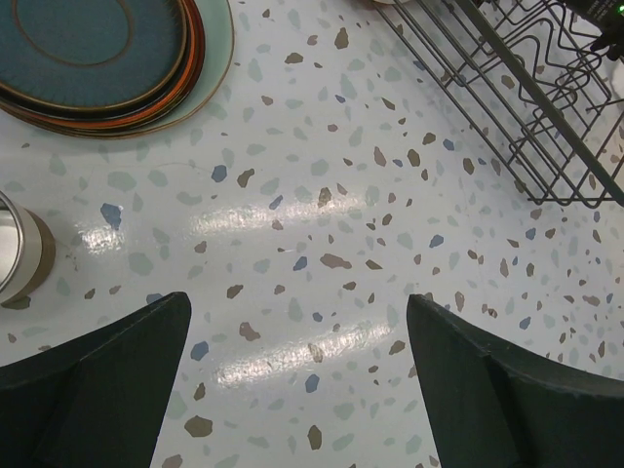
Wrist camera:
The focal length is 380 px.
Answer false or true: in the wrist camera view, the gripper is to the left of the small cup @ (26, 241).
false

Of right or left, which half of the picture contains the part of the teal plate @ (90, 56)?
left

